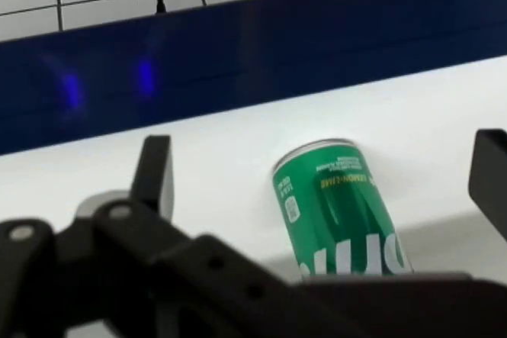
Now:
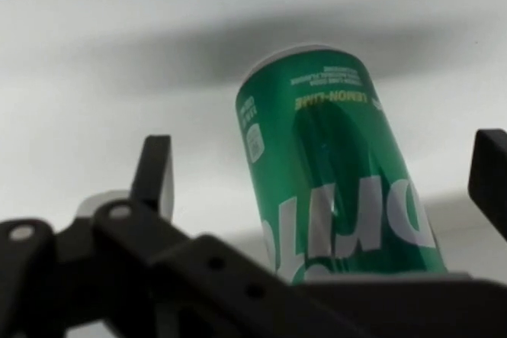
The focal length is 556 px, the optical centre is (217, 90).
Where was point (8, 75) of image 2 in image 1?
[126, 169]
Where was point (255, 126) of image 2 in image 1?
[291, 197]
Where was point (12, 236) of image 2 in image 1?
on the gripper
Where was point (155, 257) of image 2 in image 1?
on the gripper
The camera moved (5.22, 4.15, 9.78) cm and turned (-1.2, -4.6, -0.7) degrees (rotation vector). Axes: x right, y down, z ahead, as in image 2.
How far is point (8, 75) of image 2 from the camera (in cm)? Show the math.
Same point in image 1: (126, 169)
Lens distortion: small
Without the rotation = (126, 169) rotated by (1.2, 4.6, 0.7) degrees = (171, 156)
Shift in x = 171 - 8 = 163 px
Pixels from centre = 171 - 217 = -46 px
Depth = (focal length * move right - pixels from centre * move ahead) / shift = (556 * 5.22 - (-46) * 9.78) / 163 = (2902.32 - (-449.88)) / 163 = 3352.2 / 163 = 20.6 cm
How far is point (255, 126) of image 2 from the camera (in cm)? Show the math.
Same point in image 1: (291, 197)
Lens distortion: small
Without the rotation = (291, 197) rotated by (1.2, 4.6, 0.7) degrees = (335, 188)
Shift in x = 335 - 255 = 80 px
Pixels from centre = 335 - 217 = 118 px
Depth = (focal length * move right - pixels from centre * move ahead) / shift = (556 * 5.22 - 118 * 9.78) / 80 = (2902.32 - 1154.04) / 80 = 1748.28 / 80 = 21.9 cm
